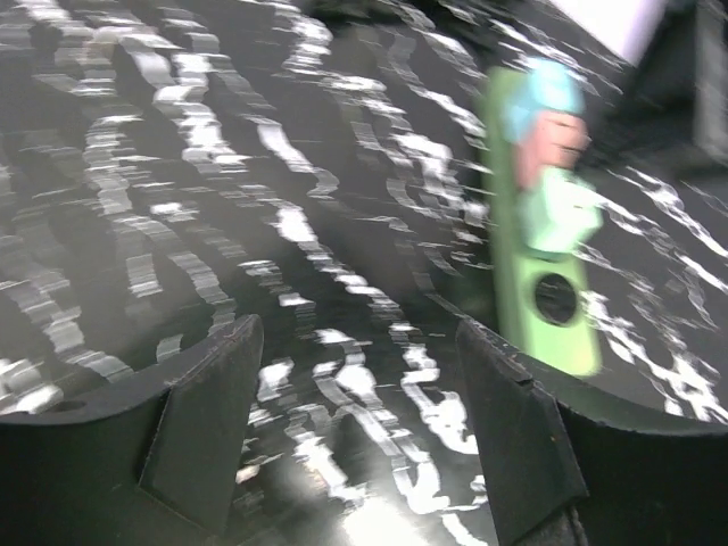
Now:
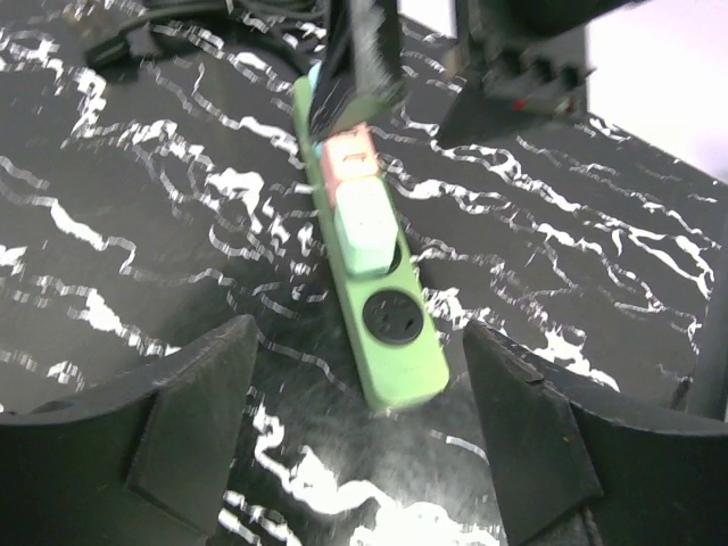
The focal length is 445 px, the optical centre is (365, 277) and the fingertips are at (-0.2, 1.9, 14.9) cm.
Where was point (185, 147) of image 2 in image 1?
[382, 105]
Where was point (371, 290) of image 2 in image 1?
[545, 270]
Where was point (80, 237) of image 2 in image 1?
[280, 156]
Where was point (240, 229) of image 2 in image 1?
[414, 186]
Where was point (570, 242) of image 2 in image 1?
[720, 287]
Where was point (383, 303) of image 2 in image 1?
[551, 284]
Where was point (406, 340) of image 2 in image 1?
[565, 322]
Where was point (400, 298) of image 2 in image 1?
[564, 285]
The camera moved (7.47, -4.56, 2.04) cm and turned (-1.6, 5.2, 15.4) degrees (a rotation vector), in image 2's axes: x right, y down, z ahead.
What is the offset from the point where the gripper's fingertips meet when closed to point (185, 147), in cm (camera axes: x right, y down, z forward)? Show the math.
Same point in image 1: (382, 105)
Lens distortion: small
Corrected for the turn = (382, 105) rotated by (1.6, -5.2, -15.4) degrees = (293, 97)
Parallax in x = 293 - 185 = 108 px
Pixels from centre = 293 - 365 = -72 px
Depth = (focal length · move right - pixels from centre · move ahead) / parallax = (445 · 7.47 - (-72) · 2.04) / 108 = (3324.15 - (-146.88)) / 108 = 3471.03 / 108 = 32.1 cm
Right of the camera ≈ -13.1 cm
Down from the camera ≈ -9.5 cm
Offset = (right, down, depth) - fingertips = (-13.1, -9.5, 32.1) - (-0.2, 1.9, 14.9) = (-12.9, -11.4, 17.2) cm
Between the fingers? no
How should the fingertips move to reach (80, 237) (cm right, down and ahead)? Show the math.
Same point in image 1: (280, 156)
Lens distortion: small
Corrected for the turn = (280, 156) rotated by (1.6, -5.2, -15.4) degrees = (205, 173)
Parallax in x = 205 - 80 = 125 px
Pixels from centre = 205 - 365 = -160 px
Depth = (focal length · move right - pixels from centre · move ahead) / parallax = (445 · 7.47 - (-160) · 2.04) / 125 = (3324.15 - (-326.4)) / 125 = 3650.55 / 125 = 29.2 cm
Right of the camera ≈ -19.0 cm
Down from the camera ≈ -2.7 cm
Offset = (right, down, depth) - fingertips = (-19.0, -2.7, 29.2) - (-0.2, 1.9, 14.9) = (-18.8, -4.6, 14.3) cm
Between the fingers? no
